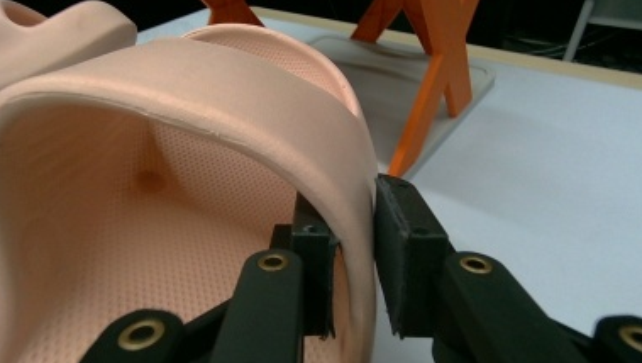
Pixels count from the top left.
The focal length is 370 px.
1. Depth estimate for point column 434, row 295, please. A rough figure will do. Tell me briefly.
From the lens, point column 434, row 295 is about 3 in away.
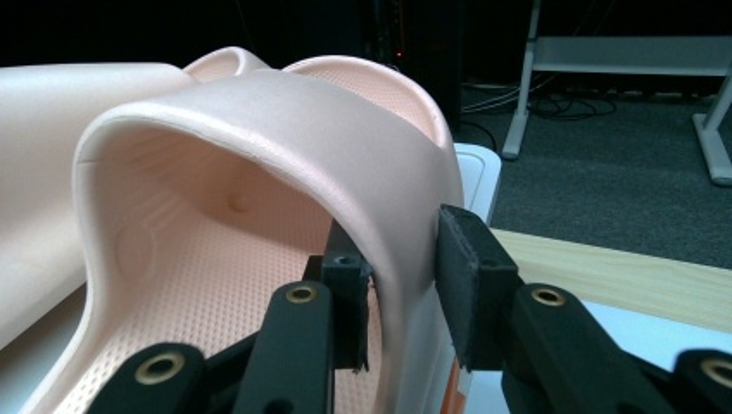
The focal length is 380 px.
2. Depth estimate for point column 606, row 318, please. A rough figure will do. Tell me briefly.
From the lens, point column 606, row 318 is about 13 in away.
